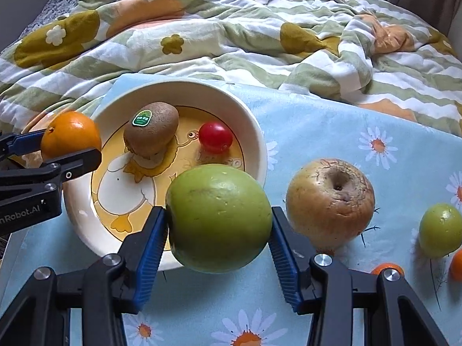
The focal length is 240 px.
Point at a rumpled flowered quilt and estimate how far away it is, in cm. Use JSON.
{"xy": [234, 40], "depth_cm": 61.7}
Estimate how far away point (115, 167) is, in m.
0.246
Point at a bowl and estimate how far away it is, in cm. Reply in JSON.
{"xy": [254, 127], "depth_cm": 21.8}
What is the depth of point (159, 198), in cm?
22.4
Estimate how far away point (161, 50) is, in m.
0.622
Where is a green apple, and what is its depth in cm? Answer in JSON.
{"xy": [218, 218], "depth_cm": 9.4}
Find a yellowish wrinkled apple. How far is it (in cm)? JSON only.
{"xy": [331, 202], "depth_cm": 14.9}
